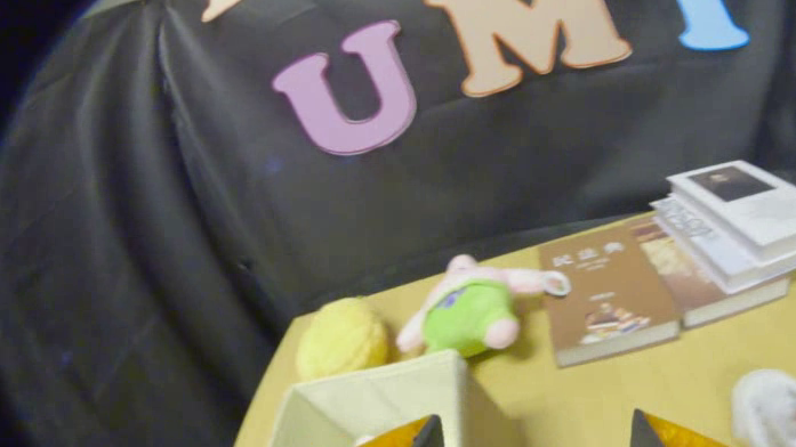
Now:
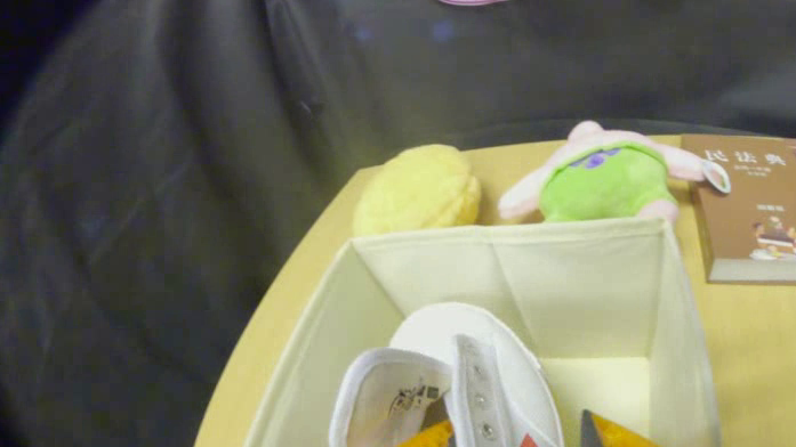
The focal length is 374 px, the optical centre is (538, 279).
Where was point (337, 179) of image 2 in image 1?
[279, 328]
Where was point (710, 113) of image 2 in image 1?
[574, 209]
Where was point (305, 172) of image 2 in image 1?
[253, 325]
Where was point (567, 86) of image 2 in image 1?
[448, 216]
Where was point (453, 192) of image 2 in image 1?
[361, 338]
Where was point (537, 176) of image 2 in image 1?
[419, 316]
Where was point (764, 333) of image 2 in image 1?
[610, 397]
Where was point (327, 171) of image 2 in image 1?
[270, 322]
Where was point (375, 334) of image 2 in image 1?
[325, 443]
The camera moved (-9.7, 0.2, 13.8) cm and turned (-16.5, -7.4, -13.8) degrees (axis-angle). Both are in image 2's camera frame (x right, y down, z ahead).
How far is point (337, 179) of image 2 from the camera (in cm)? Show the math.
Same point in image 1: (279, 328)
Lens distortion: too large to triangulate
Depth by eye ≈ 81.2 cm
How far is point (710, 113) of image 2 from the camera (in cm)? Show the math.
Same point in image 1: (574, 209)
Lens distortion: too large to triangulate
Depth by eye ≈ 62.8 cm
